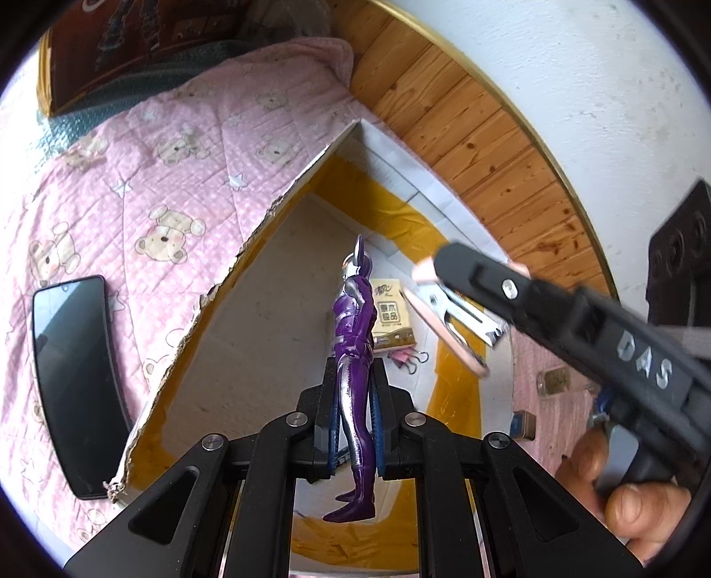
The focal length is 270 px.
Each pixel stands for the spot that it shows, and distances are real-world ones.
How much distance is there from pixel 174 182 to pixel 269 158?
12.3cm

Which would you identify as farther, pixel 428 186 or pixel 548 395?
pixel 548 395

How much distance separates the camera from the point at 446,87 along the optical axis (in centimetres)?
38.9

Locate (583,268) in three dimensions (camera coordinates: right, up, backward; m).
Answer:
(0.566, 0.064, -0.491)

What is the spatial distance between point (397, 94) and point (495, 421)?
22.28 inches

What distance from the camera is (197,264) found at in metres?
0.211

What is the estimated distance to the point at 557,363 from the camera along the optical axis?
58.3cm

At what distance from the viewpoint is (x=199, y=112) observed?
0.847ft

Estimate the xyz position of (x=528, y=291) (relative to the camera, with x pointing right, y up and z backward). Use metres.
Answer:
(0.063, 0.001, -0.083)

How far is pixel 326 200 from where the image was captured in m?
0.295

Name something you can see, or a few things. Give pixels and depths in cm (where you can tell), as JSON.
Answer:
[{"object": "black phone", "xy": [71, 383]}, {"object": "pink bear quilt", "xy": [133, 178], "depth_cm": 19.3}]

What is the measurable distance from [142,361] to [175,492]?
162 millimetres

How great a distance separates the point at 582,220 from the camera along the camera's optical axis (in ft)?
1.389

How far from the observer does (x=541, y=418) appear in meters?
0.447

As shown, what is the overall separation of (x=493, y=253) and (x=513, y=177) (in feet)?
1.026

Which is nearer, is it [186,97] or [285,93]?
[186,97]

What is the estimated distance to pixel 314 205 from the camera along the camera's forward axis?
0.298m

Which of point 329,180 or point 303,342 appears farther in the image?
point 329,180
